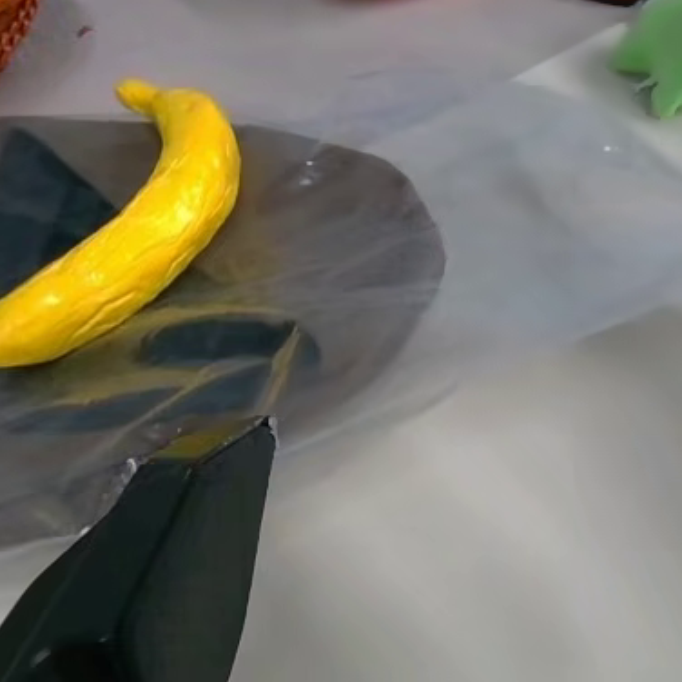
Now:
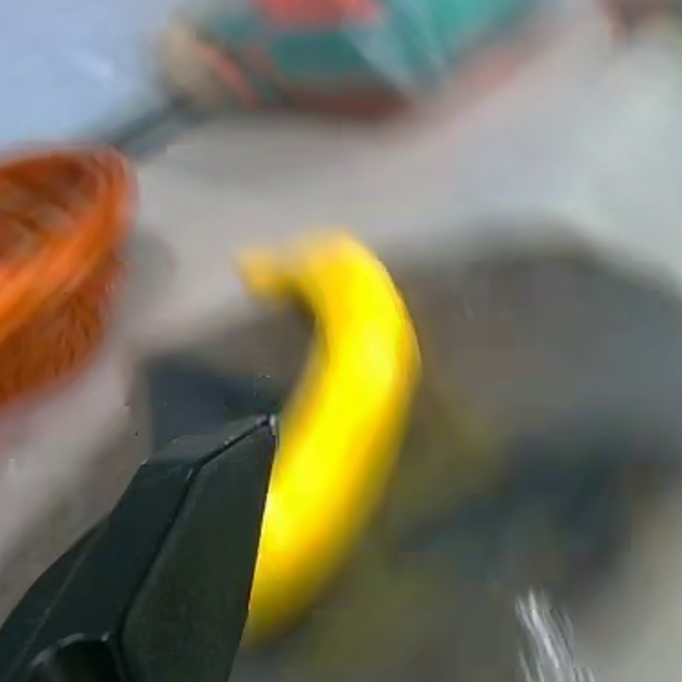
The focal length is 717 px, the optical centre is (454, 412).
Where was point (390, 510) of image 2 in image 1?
[157, 326]
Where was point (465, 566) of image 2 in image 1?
[189, 384]
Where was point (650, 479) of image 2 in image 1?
[356, 374]
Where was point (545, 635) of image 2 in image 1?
hidden
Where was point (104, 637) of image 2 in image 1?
on the gripper
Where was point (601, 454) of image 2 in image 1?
[332, 343]
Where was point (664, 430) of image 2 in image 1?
[389, 344]
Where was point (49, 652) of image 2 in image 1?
on the gripper
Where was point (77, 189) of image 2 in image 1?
out of view
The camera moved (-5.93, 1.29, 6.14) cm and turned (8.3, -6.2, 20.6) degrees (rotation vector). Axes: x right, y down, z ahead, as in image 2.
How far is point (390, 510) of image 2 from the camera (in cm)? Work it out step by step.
Same point in image 1: (157, 326)
Lens distortion: small
Corrected for the turn = (157, 326) rotated by (-8.3, 6.2, -20.6) degrees = (250, 522)
Disparity in x = 250 - 390 = -140 px
Pixels from centre = 250 - 454 = -204 px
Depth = (focal length * move right - pixels from centre * move ahead) / disparity = (717 * (-5.93) - (-204) * 6.14) / (-140) = (-4251.81 - (-1252.56)) / (-140) = -2999.25 / (-140) = 21.4 cm
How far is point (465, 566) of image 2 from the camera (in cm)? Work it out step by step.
Same point in image 1: (189, 384)
Lens distortion: small
Corrected for the turn = (189, 384) rotated by (-8.3, 6.2, -20.6) degrees = (295, 565)
Disparity in x = 295 - 465 = -170 px
Pixels from centre = 295 - 454 = -159 px
Depth = (focal length * move right - pixels from centre * move ahead) / disparity = (717 * (-5.93) - (-159) * 6.14) / (-170) = (-4251.81 - (-976.26)) / (-170) = -3275.55 / (-170) = 19.3 cm
